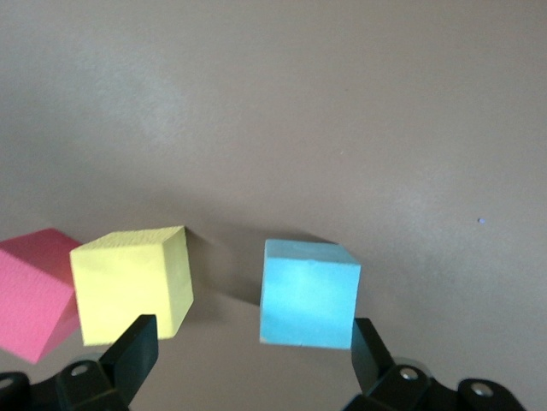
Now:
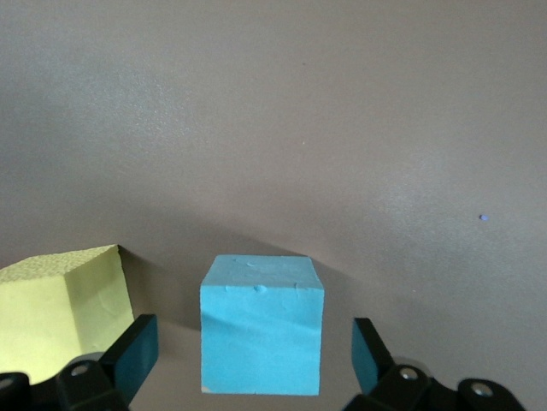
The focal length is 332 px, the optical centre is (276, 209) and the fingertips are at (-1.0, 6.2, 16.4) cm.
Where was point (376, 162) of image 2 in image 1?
[398, 171]
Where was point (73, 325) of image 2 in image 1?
[166, 283]
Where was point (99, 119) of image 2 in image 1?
[178, 124]
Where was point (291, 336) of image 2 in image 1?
[333, 301]
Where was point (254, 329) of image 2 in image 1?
[305, 294]
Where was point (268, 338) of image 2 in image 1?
[315, 301]
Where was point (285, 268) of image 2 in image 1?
[324, 250]
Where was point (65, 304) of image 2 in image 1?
[161, 266]
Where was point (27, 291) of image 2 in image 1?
[132, 254]
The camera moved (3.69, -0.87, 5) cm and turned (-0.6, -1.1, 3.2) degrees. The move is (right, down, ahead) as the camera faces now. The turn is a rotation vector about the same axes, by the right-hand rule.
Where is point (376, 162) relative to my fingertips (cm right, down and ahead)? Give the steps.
Same point in image 1: (398, 171)
Lens distortion: small
Corrected for the turn = (398, 171) rotated by (0.6, 1.1, -3.2) degrees = (403, 160)
Parallax in x = 403 - 376 = 27 px
Pixels from centre = 403 - 276 = 127 px
Depth = (focal length * move right - pixels from centre * move ahead) / parallax = (332 * 3.69 - 127 * 5) / 27 = (1225.08 - 635) / 27 = 590.08 / 27 = 21.9 cm
Right of the camera = (x - centre x) * depth / focal length = (376 - 276) * 21.9 / 332 = 6.6 cm
Down from the camera = (y - centre y) * depth / focal length = (162 - 209) * 21.9 / 332 = -3.1 cm
From the fingertips = (right, down, depth) - fingertips = (6.6, -3.1, 21.9) - (-1.0, 6.2, 16.4) = (7.6, -9.3, 5.5) cm
Would closing now pinch that exact spot? no
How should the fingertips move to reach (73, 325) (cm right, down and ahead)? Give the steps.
Same point in image 1: (166, 283)
Lens distortion: small
Corrected for the turn = (166, 283) rotated by (0.6, 1.1, -3.2) degrees = (177, 285)
Parallax in x = 177 - 73 = 104 px
Pixels from centre = 177 - 276 = -99 px
Depth = (focal length * move right - pixels from centre * move ahead) / parallax = (332 * 3.69 - (-99) * 5) / 104 = (1225.08 - (-495)) / 104 = 1720.08 / 104 = 16.5 cm
Right of the camera ~ -10.2 cm
Down from the camera ~ 5.9 cm
From the fingertips = (right, down, depth) - fingertips = (-10.2, 5.9, 16.5) - (-1.0, 6.2, 16.4) = (-9.2, -0.3, 0.1) cm
Would closing now pinch that exact spot? no
